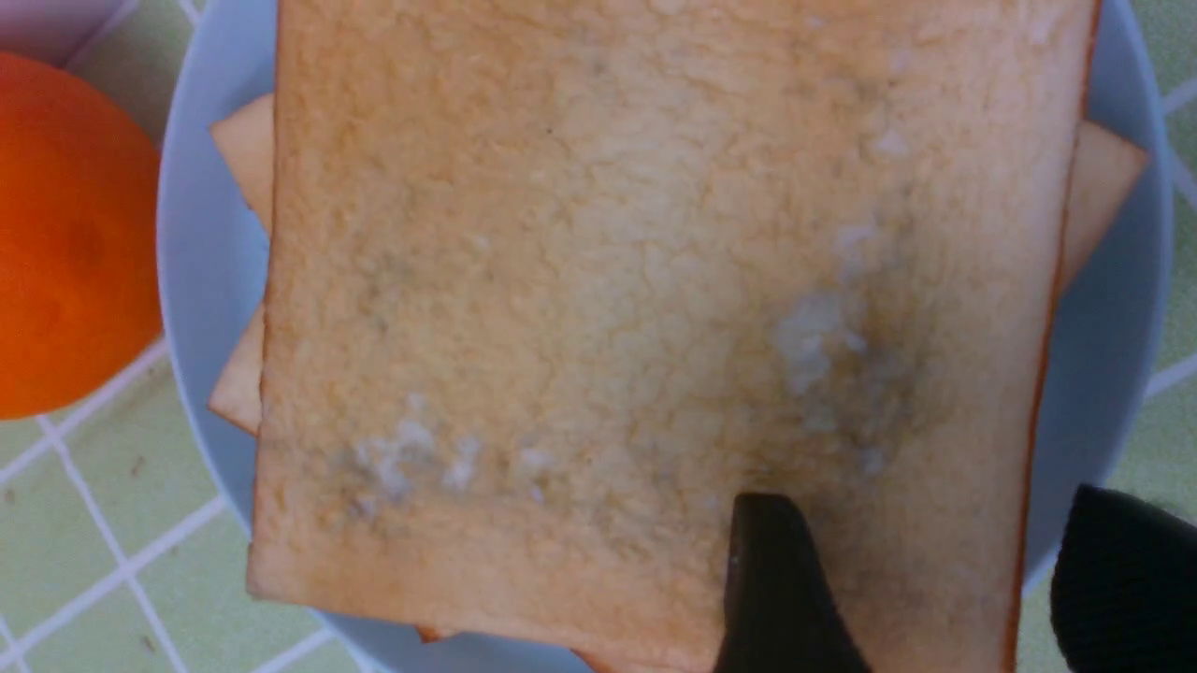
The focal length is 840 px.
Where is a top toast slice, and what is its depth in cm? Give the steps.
Position in the image: (637, 279)
Endpoints: (265, 336), (1046, 336)
Span in pixels = 1046 - 265 = 781 px
True span ≈ 10.7 cm
Depth = focal length * true span / span in pixels = 840 * 10.7 / 781 = 11.5 cm
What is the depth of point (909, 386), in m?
0.11
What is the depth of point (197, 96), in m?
0.17
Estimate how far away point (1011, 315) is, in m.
0.11
